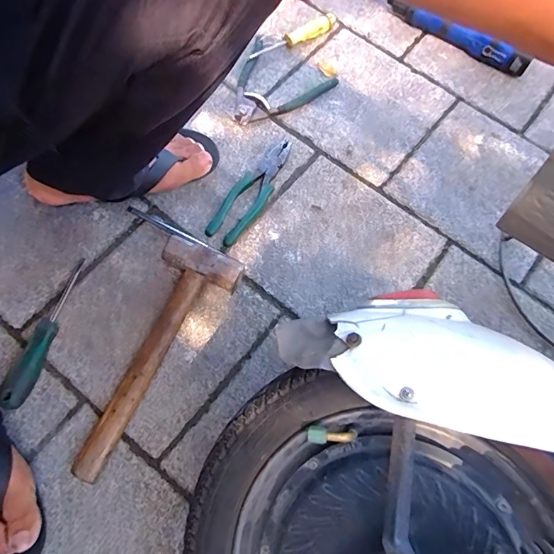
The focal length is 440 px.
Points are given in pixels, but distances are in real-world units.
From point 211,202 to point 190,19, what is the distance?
0.35m

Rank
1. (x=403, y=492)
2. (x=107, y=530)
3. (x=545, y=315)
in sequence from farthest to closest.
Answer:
(x=545, y=315), (x=107, y=530), (x=403, y=492)

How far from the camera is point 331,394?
38.4 cm

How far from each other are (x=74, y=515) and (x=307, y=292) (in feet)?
1.29

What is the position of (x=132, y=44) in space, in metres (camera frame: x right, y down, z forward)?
(-0.107, -0.172, 0.322)

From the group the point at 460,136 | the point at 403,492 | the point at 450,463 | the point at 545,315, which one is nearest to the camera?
the point at 403,492

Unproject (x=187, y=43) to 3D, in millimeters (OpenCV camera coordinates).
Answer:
(-67, -175, 326)

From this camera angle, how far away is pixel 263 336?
588 millimetres

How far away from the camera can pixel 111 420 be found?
1.697 feet

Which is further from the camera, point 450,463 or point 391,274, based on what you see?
point 391,274

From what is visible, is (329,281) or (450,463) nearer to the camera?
(450,463)

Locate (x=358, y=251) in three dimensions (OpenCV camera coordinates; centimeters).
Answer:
(12.0, -3.7, 64.1)

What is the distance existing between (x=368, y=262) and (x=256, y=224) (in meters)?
0.17

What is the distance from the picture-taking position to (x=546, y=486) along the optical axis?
33.2 centimetres

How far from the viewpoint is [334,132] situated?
2.331 feet

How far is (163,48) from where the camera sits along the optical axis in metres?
0.33

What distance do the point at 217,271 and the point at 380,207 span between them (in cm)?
27.4

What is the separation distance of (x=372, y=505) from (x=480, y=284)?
15.70 inches

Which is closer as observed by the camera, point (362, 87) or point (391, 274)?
point (391, 274)

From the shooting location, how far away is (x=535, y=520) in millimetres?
340

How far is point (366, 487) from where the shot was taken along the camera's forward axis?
1.158 ft

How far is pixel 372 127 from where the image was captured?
720 mm

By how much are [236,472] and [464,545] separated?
0.19 m
